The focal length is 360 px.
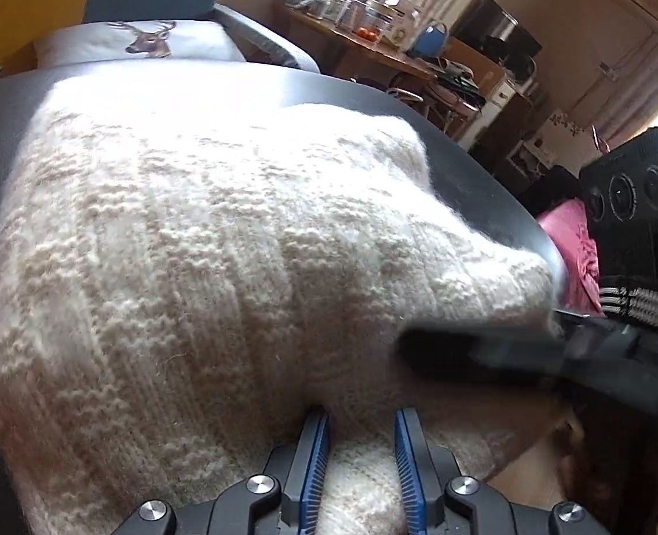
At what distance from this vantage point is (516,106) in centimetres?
220.6

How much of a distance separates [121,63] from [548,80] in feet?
9.390

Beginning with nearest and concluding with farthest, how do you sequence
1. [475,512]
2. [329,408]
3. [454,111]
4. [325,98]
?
[475,512]
[329,408]
[325,98]
[454,111]

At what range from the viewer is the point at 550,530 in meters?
0.053

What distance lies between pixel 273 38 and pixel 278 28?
67.5 centimetres

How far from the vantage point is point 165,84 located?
1.137ft

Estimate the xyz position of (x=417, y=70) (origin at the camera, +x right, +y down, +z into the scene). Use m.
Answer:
(0.320, -0.777, 1.210)

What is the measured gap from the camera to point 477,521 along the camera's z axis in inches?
2.28

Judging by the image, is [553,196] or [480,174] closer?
[480,174]

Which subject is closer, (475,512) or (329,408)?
(475,512)

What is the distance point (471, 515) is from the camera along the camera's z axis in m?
0.062

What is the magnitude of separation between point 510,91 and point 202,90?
2.210 m

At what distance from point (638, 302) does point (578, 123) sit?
292.5 centimetres

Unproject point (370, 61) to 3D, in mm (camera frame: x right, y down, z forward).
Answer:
(134, -767, 1158)

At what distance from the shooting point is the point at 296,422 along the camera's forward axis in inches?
4.33

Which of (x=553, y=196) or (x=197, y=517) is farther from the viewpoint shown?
(x=553, y=196)

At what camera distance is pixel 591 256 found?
34.40 inches

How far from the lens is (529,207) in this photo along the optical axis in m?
2.086

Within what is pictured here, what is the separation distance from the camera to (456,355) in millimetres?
107

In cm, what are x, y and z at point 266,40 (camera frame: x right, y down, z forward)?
(-15.3, -53.4, 70.6)

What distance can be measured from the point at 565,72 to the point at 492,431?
9.837ft

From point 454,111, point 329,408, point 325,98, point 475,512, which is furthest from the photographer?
point 454,111

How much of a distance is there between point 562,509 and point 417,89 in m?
1.600
